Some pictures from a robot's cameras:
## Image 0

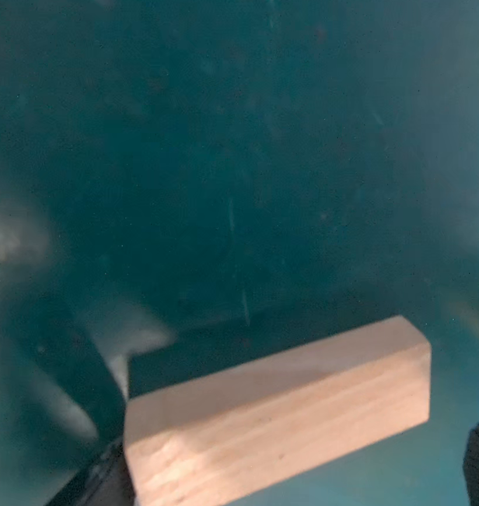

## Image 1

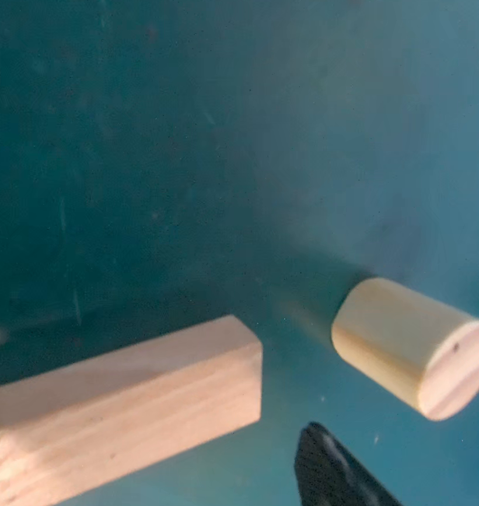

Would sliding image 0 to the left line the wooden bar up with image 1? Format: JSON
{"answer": "yes"}
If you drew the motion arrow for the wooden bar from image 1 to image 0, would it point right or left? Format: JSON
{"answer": "right"}
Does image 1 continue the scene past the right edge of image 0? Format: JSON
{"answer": "yes"}
